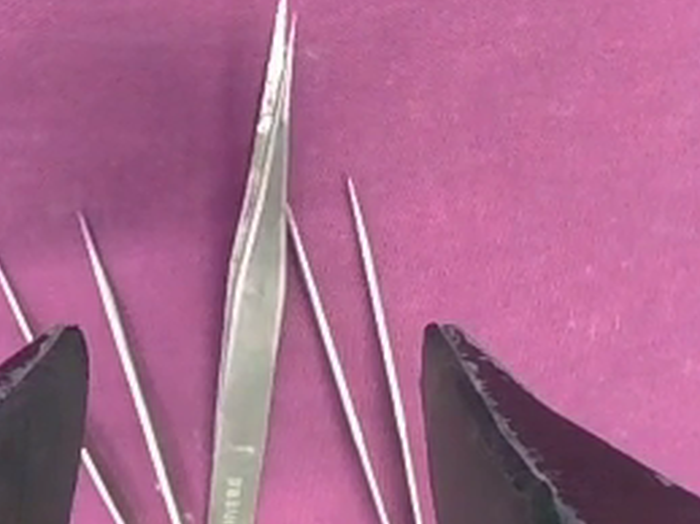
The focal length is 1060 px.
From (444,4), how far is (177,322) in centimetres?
7.8

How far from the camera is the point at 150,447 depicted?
212mm

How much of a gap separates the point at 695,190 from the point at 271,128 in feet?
0.282

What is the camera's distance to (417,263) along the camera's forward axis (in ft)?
0.677

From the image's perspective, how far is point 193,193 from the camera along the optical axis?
191 millimetres

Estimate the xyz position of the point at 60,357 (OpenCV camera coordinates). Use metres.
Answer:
(-0.036, 0.012, 0.131)

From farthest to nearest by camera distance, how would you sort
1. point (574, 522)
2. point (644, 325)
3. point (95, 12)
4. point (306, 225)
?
point (644, 325) > point (306, 225) > point (95, 12) > point (574, 522)

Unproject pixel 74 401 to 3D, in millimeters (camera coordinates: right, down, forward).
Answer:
(-36, 18, 137)

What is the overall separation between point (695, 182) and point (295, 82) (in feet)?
0.272

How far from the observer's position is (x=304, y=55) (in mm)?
183

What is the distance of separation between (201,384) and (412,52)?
7.7 cm

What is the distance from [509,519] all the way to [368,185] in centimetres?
11.1

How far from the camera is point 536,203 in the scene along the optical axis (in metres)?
0.205

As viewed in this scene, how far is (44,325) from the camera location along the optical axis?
0.198m

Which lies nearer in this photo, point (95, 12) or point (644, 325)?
point (95, 12)

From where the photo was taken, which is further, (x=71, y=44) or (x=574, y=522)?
(x=71, y=44)

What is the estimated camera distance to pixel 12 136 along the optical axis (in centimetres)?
18.0

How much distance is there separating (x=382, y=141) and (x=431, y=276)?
0.100 ft

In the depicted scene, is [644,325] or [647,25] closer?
[647,25]

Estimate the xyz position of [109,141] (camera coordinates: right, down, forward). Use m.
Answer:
(-0.043, -0.021, 0.184)

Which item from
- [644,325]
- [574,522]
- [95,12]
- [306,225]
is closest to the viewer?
[574,522]

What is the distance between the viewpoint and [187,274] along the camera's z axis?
199 mm

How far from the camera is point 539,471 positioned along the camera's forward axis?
94 millimetres
